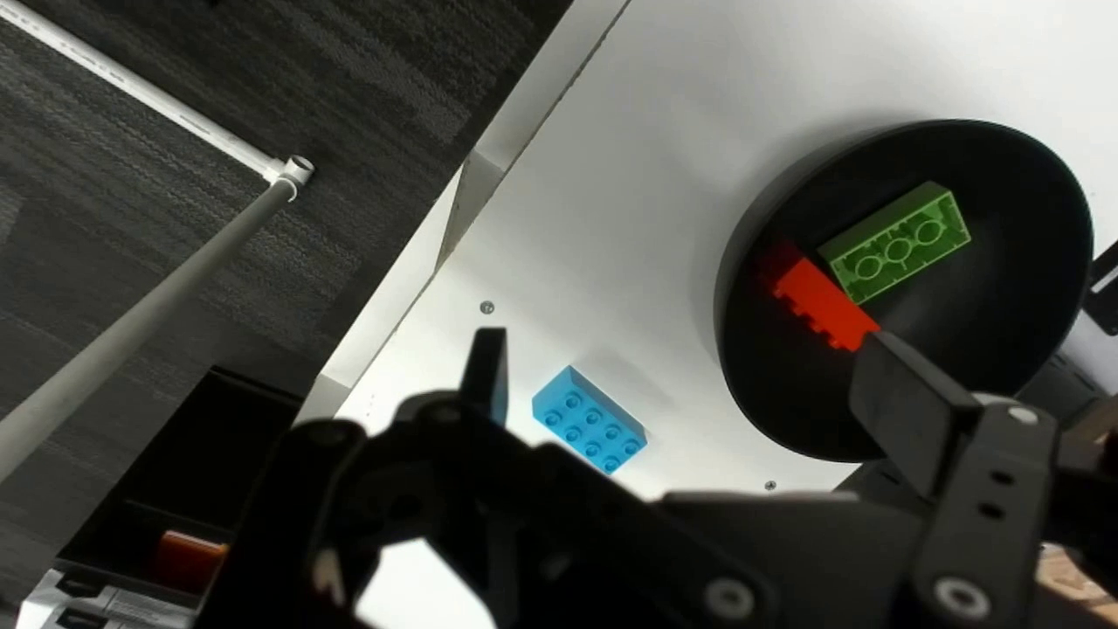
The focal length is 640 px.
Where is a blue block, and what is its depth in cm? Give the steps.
Position in the image: (590, 420)
Opposite edges: (545, 385), (631, 457)
Size in the image = √((631 - 545)² + (457 - 385)²) = 112 px
Actual size ≈ 6.8 cm
Depth = focal length · actual size / size in the image = 640 · 6.8 / 112 = 38.9 cm
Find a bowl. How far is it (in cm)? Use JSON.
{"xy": [1017, 302], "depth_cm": 32.8}
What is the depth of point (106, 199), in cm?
108.1
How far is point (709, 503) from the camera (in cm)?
9.5
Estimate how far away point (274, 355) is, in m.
1.22
